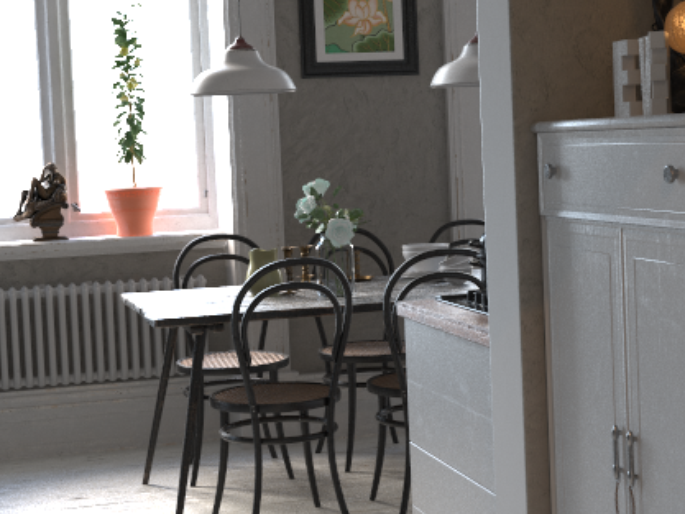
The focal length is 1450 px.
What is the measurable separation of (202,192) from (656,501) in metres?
4.25

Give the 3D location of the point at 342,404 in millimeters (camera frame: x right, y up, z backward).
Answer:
(0, -631, -6234)

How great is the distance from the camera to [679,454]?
231 centimetres

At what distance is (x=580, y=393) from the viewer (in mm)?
2664

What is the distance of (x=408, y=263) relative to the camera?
464 cm

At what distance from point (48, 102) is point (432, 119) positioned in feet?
5.43

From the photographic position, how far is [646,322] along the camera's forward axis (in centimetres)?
239

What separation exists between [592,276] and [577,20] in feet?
1.75

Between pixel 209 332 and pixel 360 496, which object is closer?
pixel 360 496

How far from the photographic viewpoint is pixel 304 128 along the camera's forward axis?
6.13 m

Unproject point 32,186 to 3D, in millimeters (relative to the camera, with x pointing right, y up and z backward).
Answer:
(-1299, 296, -6075)

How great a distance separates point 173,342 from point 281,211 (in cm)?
92

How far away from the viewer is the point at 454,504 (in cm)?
343

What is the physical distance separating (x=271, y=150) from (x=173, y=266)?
26.5 inches

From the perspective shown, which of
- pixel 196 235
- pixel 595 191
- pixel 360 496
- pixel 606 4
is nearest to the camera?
pixel 595 191

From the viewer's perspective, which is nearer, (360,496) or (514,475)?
(514,475)

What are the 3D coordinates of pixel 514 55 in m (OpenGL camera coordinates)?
(0.33, 0.38, -2.76)

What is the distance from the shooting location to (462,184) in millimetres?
6295

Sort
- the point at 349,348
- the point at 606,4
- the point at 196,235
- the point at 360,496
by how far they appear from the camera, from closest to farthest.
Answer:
the point at 606,4
the point at 360,496
the point at 349,348
the point at 196,235

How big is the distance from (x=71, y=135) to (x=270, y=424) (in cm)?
151

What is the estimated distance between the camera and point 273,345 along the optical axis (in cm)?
613

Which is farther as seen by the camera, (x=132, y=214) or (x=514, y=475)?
(x=132, y=214)

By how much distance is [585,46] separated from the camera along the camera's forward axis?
9.18 feet
